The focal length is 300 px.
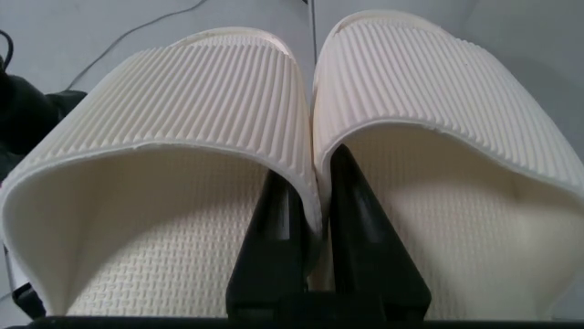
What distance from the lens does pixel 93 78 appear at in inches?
41.92

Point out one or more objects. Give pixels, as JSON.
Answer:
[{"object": "white slippers", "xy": [201, 119]}]
